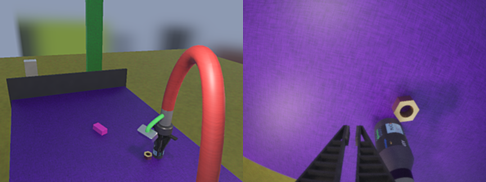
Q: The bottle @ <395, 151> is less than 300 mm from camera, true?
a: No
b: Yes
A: b: Yes
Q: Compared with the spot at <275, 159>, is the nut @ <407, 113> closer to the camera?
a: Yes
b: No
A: a: Yes
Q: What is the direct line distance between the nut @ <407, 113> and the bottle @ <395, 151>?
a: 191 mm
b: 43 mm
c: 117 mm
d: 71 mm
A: d: 71 mm
